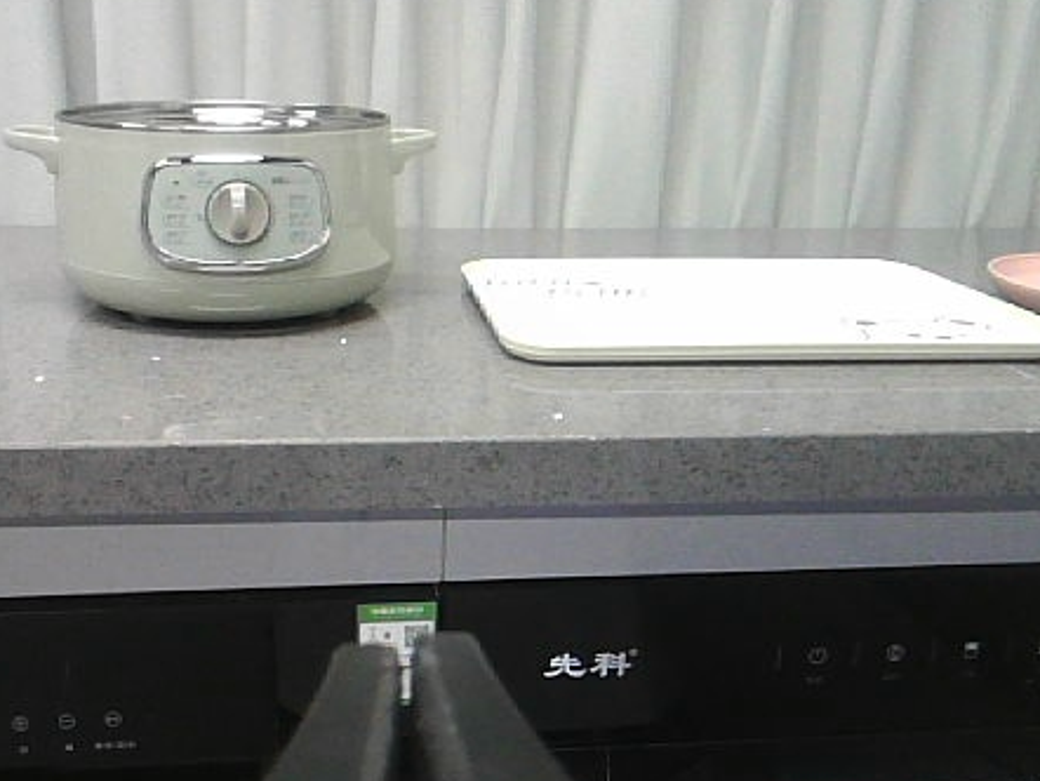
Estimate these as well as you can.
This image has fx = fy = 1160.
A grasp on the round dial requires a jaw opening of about 3.9 cm.
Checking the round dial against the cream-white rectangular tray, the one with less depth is the round dial.
